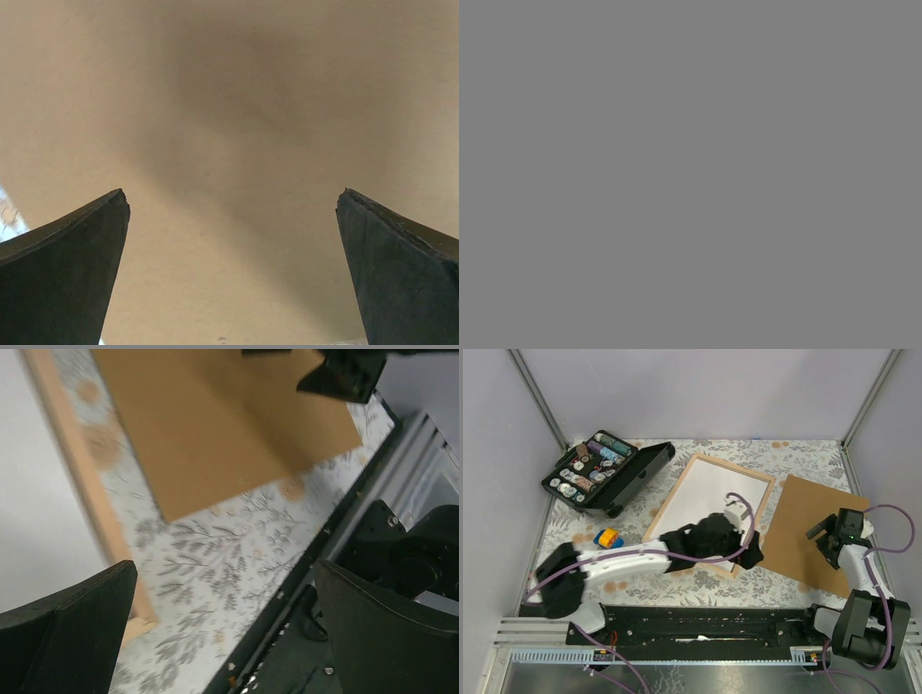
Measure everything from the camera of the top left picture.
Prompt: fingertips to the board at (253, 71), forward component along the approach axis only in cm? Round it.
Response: 6 centimeters

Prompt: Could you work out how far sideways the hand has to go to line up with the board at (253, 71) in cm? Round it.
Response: right: 1 centimeter

